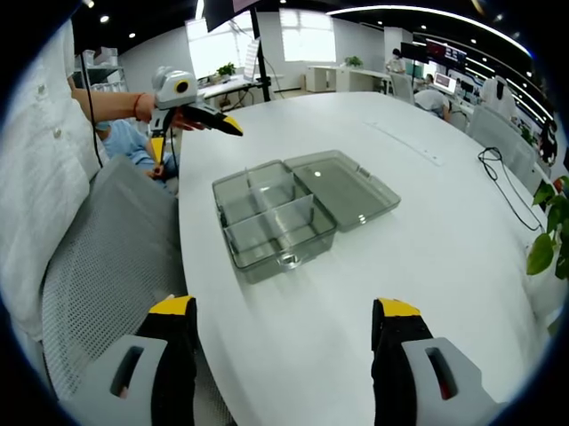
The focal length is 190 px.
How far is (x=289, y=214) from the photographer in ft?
0.744

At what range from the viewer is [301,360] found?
142 mm

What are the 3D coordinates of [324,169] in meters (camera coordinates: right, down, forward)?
(0.064, -0.078, 0.299)

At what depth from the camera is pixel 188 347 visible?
8.7 cm

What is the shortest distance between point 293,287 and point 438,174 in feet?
1.313

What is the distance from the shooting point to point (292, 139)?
0.441m

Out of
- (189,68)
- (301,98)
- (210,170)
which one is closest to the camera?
(210,170)

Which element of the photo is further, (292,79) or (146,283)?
(292,79)

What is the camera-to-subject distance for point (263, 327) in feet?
0.557

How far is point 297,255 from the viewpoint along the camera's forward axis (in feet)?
0.637

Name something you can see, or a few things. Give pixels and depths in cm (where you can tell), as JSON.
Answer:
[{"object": "box", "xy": [276, 223], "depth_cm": 22.9}, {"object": "grey mesh chair", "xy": [108, 257]}]

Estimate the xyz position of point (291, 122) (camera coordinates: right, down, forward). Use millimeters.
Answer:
(19, -290, 526)

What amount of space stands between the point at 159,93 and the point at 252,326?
1.202ft

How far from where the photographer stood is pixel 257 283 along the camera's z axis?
0.204m

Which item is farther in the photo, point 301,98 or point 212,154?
point 301,98

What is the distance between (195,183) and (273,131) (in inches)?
10.40

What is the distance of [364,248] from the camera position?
0.725 feet

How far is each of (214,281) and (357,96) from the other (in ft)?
3.452
